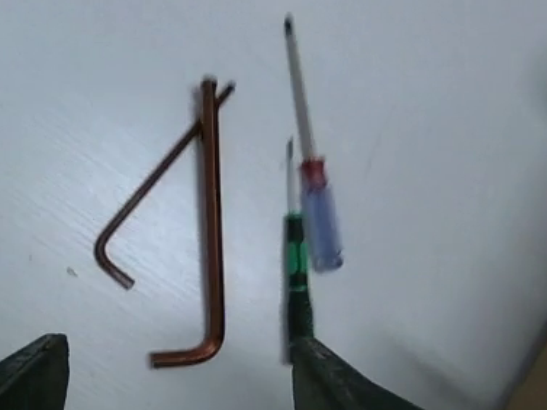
If a person described the blue-handled screwdriver @ 317,191 as being to the left of the thin hex key @ 124,278 here, did they get it right? no
To move the thin hex key @ 124,278 onto the spot of the blue-handled screwdriver @ 317,191 by the shortest path, which way does it go in the image, right or left? right
